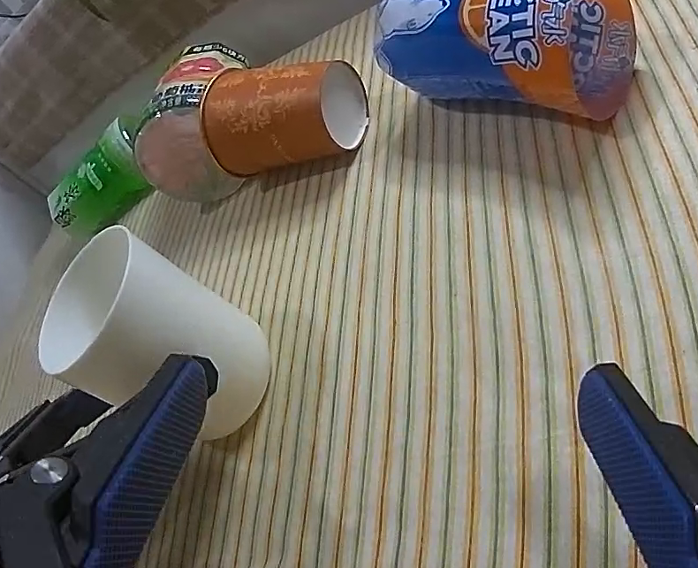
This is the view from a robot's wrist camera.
Please determine how far apart the spot at (1, 22) and the spot at (137, 246) are. Give it in centimetres. approx. 72.2 centimetres
What's the depth to the spot at (351, 451), in centimetres? approx. 21.9 centimetres
please estimate depth for the spot at (576, 277)
Give it in centimetres. approx. 19.4 centimetres
